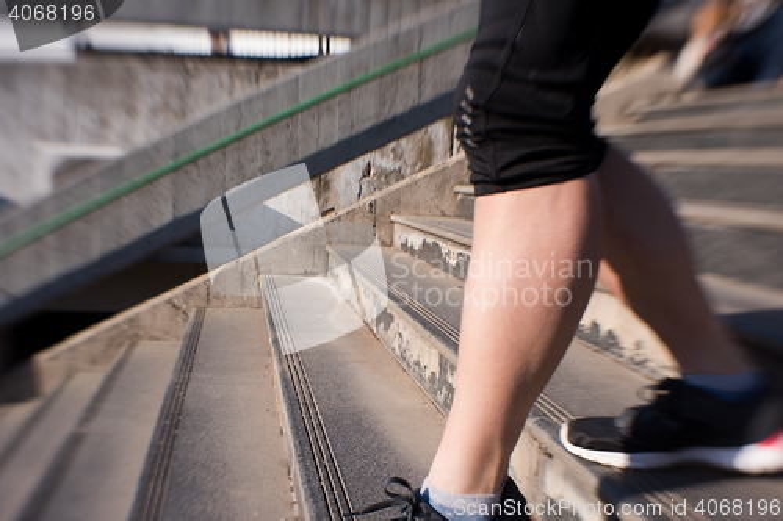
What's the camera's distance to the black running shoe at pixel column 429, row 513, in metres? Close to 0.566 m.
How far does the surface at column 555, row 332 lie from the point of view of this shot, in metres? It's roughly 0.532 m from the lens.
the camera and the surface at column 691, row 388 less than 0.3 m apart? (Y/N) N
